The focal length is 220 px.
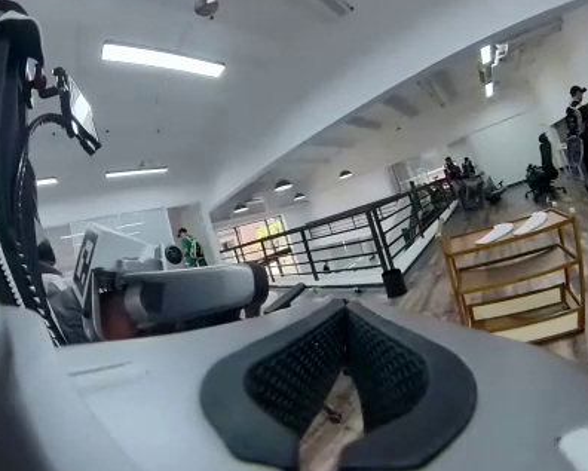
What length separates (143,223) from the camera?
498.6 centimetres

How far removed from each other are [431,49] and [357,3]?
1266 millimetres

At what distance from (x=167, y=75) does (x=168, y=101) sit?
0.696m

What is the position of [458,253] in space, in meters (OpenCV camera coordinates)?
(0.790, 0.121, 0.922)

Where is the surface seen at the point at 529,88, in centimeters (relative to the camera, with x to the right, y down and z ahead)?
(571.5, -344.8, 277.7)

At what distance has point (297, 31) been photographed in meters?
2.340

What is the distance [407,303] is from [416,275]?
2.279ft

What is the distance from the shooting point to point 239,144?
440.5 cm

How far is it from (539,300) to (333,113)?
280.4 cm

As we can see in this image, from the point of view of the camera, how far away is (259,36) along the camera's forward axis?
2351mm

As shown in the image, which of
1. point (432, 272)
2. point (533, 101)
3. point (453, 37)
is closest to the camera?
point (453, 37)

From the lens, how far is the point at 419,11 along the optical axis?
1.342 m

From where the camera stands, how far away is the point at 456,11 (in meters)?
1.082

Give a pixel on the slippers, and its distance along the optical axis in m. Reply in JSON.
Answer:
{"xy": [496, 232], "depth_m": 0.871}

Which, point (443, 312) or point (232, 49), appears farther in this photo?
point (232, 49)

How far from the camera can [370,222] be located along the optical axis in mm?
2627

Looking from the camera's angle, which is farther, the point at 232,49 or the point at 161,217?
the point at 161,217

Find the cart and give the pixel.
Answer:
(570, 266)

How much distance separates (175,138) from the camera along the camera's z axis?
15.355 feet
